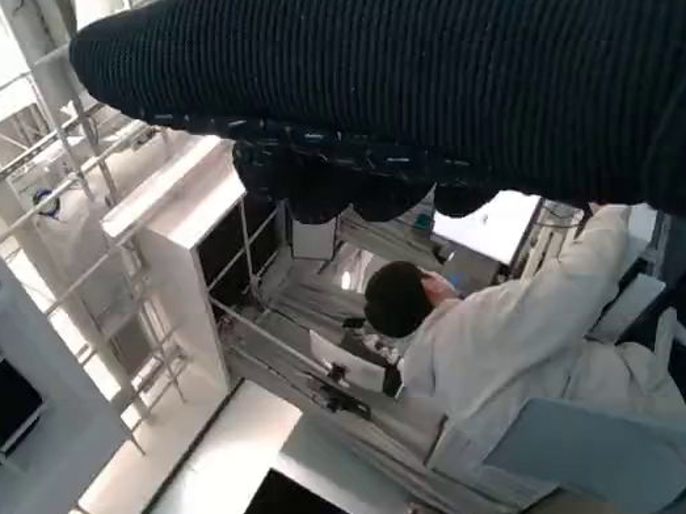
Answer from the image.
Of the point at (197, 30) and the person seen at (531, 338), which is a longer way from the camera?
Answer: The person seen at (531, 338) is further away.
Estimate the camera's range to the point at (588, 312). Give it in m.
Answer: I'd say 1.055 m.
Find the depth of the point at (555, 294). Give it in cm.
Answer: Roughly 106.7 cm.
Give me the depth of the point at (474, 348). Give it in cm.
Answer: I'd estimate 115.5 cm.
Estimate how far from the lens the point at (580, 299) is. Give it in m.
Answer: About 1.049 m from the camera.
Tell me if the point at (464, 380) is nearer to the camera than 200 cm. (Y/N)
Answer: Y.
